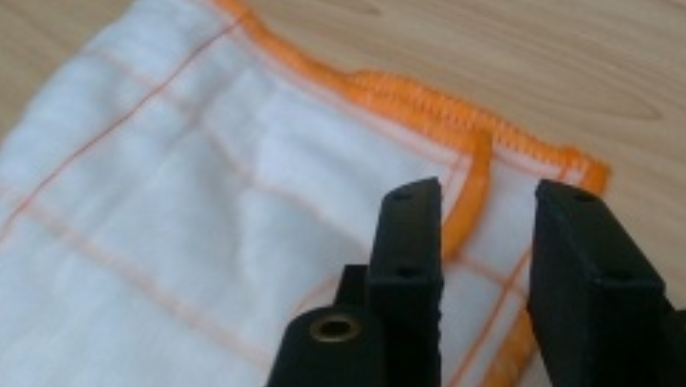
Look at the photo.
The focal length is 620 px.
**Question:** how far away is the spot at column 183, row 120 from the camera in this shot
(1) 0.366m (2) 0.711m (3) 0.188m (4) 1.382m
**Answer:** (3)

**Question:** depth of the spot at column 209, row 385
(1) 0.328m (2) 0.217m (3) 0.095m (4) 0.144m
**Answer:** (4)

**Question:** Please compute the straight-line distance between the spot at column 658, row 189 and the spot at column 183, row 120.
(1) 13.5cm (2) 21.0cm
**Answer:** (1)

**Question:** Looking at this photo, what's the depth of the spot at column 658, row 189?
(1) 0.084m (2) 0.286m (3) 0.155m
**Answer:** (3)

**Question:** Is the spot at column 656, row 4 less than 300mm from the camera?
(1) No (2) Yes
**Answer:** (2)

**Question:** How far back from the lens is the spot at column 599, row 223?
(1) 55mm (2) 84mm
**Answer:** (2)

